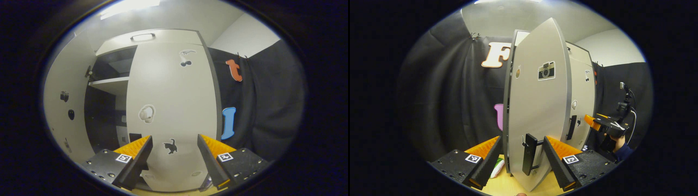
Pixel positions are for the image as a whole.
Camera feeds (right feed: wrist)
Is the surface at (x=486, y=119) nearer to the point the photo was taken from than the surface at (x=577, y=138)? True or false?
False

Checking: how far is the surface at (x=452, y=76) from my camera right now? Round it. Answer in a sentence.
In camera coordinates, the surface at (x=452, y=76) has a depth of 44 centimetres.

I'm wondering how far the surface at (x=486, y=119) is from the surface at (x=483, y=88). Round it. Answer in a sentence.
The distance from the surface at (x=483, y=88) to the surface at (x=486, y=119) is 29 centimetres.

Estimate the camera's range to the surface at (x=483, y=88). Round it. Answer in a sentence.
The surface at (x=483, y=88) lies at roughly 65 centimetres from the camera.

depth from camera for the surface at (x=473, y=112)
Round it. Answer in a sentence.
The distance from the camera to the surface at (x=473, y=112) comes out to 64 centimetres.

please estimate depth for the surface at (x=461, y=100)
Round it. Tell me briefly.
The depth of the surface at (x=461, y=100) is 58 centimetres.

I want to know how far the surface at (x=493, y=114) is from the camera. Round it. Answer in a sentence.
The z-distance from the camera to the surface at (x=493, y=114) is 68 centimetres.

